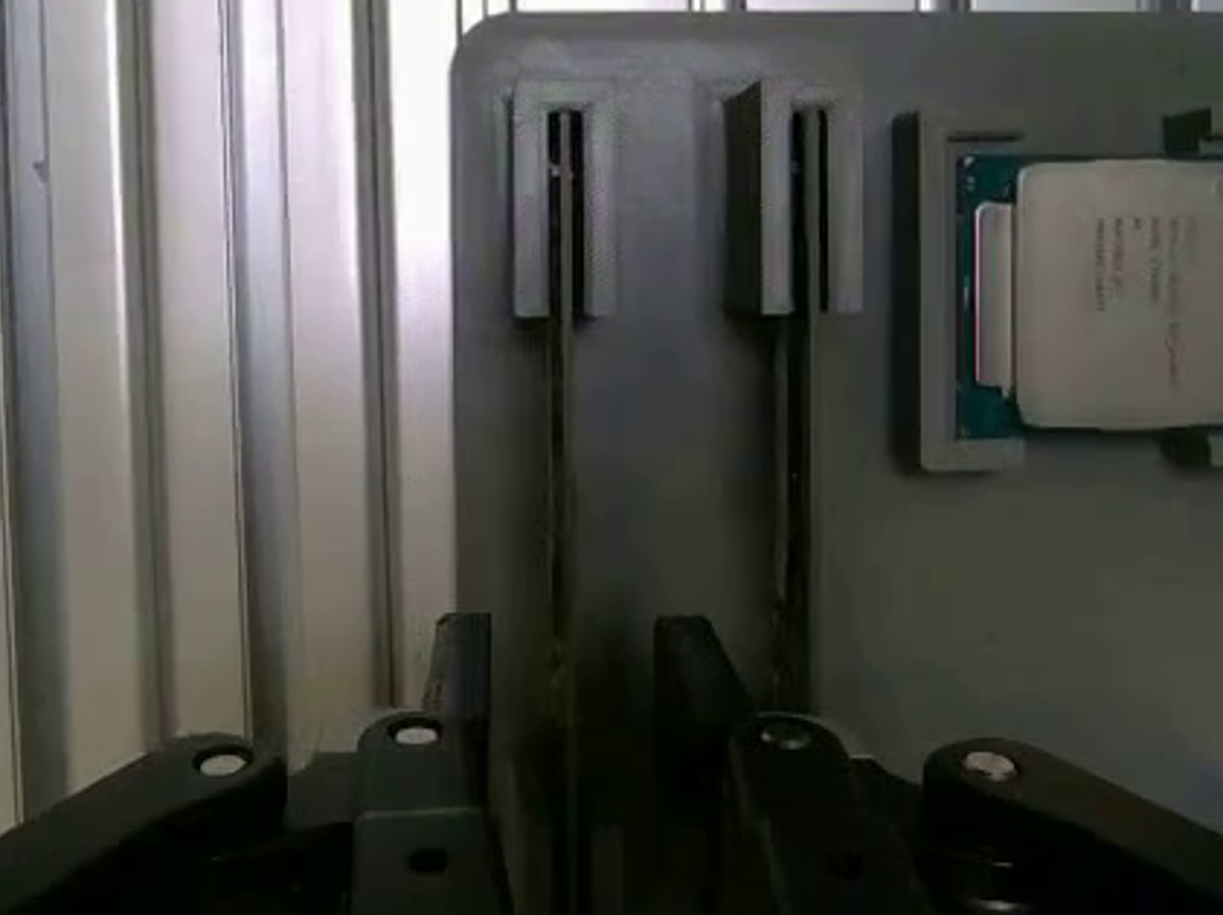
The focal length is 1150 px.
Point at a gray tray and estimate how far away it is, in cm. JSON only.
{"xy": [1073, 608], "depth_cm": 19.2}
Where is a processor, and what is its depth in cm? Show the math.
Location: (1122, 297)
Endpoints: (1119, 158), (1119, 431)
Span in the image = 431 - 158 = 273 px
True span ≈ 4.3 cm
Depth = focal length * true span / span in the image = 1150 * 4.3 / 273 = 18.1 cm
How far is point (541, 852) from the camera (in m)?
0.188
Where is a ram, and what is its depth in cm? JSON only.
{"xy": [562, 419], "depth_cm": 18.6}
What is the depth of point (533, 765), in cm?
18.9
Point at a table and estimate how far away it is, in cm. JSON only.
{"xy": [143, 318], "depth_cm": 19.3}
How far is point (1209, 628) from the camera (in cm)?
19.3
